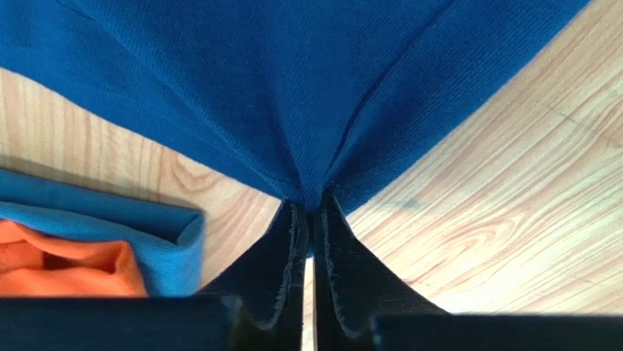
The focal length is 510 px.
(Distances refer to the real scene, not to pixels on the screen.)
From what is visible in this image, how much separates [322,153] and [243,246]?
7.2cm

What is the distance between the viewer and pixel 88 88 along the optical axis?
136 mm

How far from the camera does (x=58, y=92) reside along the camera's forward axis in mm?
139

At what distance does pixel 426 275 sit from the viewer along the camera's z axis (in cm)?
17.6

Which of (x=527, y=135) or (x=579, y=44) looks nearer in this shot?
(x=579, y=44)

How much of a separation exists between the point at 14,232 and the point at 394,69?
0.441 feet

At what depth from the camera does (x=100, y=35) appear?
0.121 m

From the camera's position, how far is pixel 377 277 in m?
0.089

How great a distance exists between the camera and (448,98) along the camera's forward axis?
0.111m

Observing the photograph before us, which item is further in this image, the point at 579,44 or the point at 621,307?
the point at 621,307

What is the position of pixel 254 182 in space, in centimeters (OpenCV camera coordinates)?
(-1.6, 0.2, 14.7)

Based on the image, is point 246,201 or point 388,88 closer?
point 388,88

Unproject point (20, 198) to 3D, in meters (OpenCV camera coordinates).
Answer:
(-0.096, 0.007, 0.169)

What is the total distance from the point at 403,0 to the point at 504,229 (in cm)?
8.1

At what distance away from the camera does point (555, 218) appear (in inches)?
5.59

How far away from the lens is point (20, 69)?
5.31 inches

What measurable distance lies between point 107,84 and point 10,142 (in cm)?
5.4

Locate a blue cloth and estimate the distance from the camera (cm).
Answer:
(40,193), 16.9 cm
